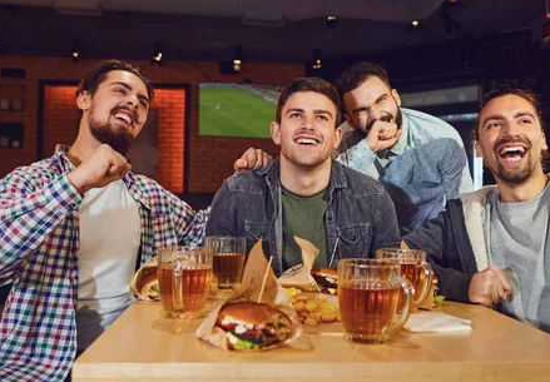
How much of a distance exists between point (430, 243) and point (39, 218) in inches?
48.8

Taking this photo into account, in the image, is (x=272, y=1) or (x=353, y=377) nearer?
(x=353, y=377)

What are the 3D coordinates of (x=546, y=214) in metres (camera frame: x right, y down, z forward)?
(0.88, 0.08, 1.75)

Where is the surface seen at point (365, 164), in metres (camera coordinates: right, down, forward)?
(0.43, -0.12, 2.55)

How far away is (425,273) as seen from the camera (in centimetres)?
127

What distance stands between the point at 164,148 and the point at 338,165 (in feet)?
21.1

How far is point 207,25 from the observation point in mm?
6573

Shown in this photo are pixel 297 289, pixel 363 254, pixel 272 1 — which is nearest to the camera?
pixel 297 289

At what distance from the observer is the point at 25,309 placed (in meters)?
1.59

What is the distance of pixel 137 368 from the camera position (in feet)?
2.64

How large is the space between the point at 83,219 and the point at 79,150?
0.31 m

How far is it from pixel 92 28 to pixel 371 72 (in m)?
5.08

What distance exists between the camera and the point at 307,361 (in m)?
0.84

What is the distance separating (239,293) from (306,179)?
40.7 inches

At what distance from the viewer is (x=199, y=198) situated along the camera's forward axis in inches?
276

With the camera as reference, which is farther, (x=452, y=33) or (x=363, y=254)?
(x=452, y=33)

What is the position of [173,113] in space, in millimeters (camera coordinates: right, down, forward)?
(-1555, -1190, 8292)

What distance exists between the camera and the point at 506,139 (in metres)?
1.82

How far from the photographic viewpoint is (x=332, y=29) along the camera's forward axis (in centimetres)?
653

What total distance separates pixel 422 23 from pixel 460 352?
5.66 metres

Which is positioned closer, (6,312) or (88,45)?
(6,312)

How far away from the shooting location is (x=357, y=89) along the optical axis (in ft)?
8.64

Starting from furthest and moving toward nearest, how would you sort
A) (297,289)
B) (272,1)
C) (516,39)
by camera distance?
(516,39) > (272,1) > (297,289)
